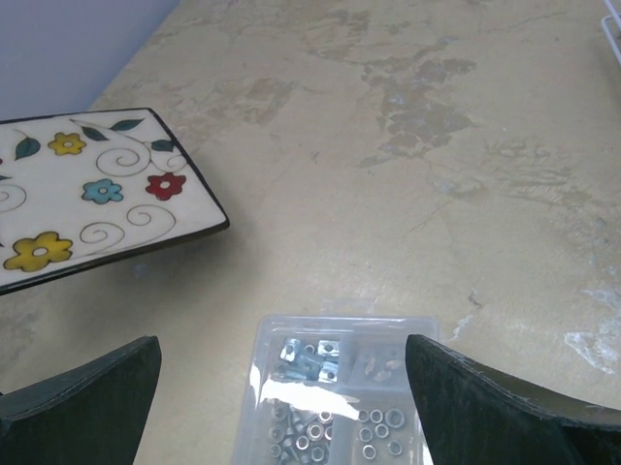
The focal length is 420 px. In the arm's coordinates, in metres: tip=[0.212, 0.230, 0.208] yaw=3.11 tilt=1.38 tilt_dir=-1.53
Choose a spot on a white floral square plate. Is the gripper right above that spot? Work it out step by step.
White floral square plate: pixel (99, 196)
Where the gripper would land: (385, 439)
Error right in the image ≈ -0.205 m
Error up in the image ≈ 0.201 m
Image right, in the arm's axes = (cos(yaw), sin(yaw)) = (cos(3.11), sin(3.11)) = (-1.000, 0.032)
Image up, in the arm's axes = (-sin(yaw), cos(yaw)) = (-0.032, -1.000)
Move = error right · image right + error up · image up = -0.205 · (-1.000, 0.032) + 0.201 · (-0.032, -1.000) = (0.199, -0.208) m
Target = tip + move = (0.212, 0.230) + (0.199, -0.208) = (0.411, 0.022) m
Distance to move = √(0.199² + (-0.208)²) = 0.288 m
Lined up (within 0.02 m)? 0.288 ≥ 0.02, so no
